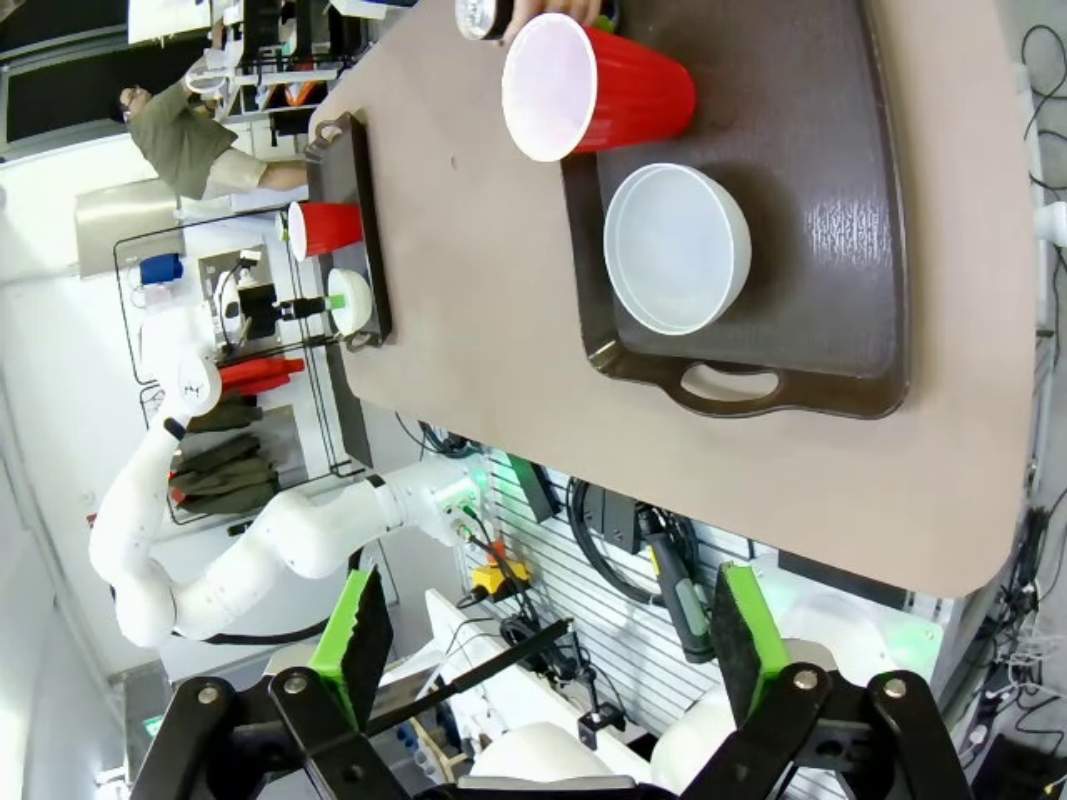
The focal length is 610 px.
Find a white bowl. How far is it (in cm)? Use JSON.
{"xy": [676, 229], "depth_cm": 41.7}
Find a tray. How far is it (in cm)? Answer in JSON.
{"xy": [791, 129], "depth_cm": 33.1}
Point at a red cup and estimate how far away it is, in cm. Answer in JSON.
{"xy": [324, 229], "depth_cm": 88.5}
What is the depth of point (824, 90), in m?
0.303
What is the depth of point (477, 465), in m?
1.129
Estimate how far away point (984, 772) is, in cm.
100.6
